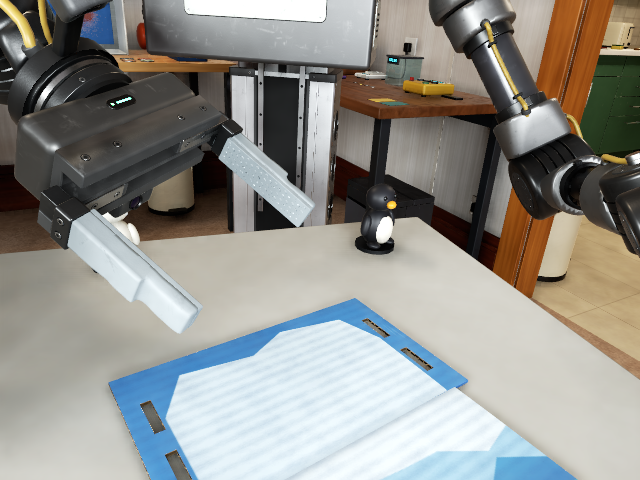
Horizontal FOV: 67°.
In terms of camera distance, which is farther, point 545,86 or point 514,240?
point 514,240

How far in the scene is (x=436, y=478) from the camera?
23.2 centimetres

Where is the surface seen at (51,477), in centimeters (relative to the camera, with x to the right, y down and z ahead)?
(-12.4, 11.0, 22.4)

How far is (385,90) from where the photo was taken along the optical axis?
1.870 metres

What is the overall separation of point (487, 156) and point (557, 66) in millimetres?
383

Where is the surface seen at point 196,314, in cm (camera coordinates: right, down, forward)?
(-6.2, 3.7, 24.1)

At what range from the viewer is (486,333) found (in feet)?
1.145

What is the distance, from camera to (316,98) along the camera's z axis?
940 mm

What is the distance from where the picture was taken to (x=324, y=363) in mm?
305

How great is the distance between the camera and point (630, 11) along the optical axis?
4221 mm

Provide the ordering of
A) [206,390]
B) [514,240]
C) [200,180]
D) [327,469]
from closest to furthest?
[327,469] < [206,390] < [514,240] < [200,180]

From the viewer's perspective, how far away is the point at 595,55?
5.237 ft

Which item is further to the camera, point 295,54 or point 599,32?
point 599,32

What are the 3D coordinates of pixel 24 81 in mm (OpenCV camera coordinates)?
(-160, -86, 262)

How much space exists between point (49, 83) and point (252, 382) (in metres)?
0.203

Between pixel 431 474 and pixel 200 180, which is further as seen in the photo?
pixel 200 180

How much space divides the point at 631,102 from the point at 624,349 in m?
2.834

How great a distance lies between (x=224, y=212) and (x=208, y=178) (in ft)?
1.335

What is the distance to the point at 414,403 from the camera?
277 mm

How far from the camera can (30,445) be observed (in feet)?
0.786

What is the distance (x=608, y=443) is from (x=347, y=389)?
0.143 m

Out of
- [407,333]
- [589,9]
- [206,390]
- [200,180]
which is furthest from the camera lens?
[200,180]

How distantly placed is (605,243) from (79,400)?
282.2 cm
